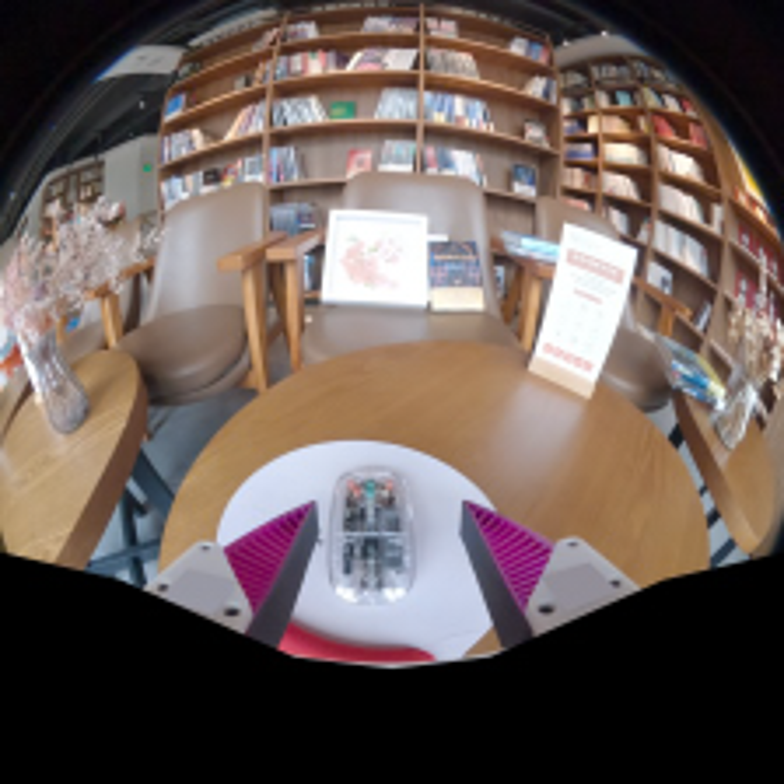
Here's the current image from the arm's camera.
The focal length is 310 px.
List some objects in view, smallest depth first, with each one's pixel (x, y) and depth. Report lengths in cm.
- white round placemat: [446, 614], 16.8 cm
- white sign stand: [593, 271], 30.7 cm
- book: [516, 243], 62.3 cm
- brown leather chair: [631, 365], 66.6 cm
- brown leather chair: [201, 330], 71.3 cm
- white framed picture: [372, 257], 82.6 cm
- brown leather chair: [456, 208], 82.7 cm
- book: [456, 271], 83.1 cm
- book: [523, 176], 145.6 cm
- book: [362, 159], 152.0 cm

